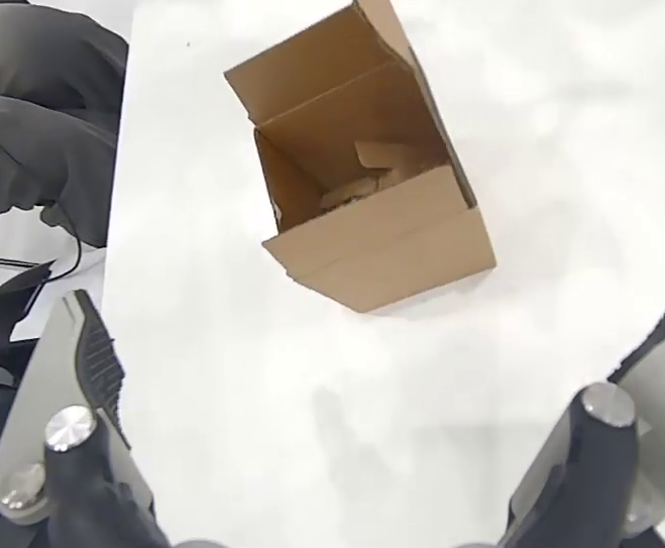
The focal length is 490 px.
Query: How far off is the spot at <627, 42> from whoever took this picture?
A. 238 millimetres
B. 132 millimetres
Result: A. 238 millimetres
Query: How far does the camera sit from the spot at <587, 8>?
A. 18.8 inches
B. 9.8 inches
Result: B. 9.8 inches
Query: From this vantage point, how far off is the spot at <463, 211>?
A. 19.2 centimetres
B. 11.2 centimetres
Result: A. 19.2 centimetres
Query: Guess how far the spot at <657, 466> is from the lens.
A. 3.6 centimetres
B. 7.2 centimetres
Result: B. 7.2 centimetres
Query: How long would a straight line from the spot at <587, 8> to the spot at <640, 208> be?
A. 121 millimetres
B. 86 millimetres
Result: A. 121 millimetres
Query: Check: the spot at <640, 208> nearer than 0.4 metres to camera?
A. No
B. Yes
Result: B. Yes
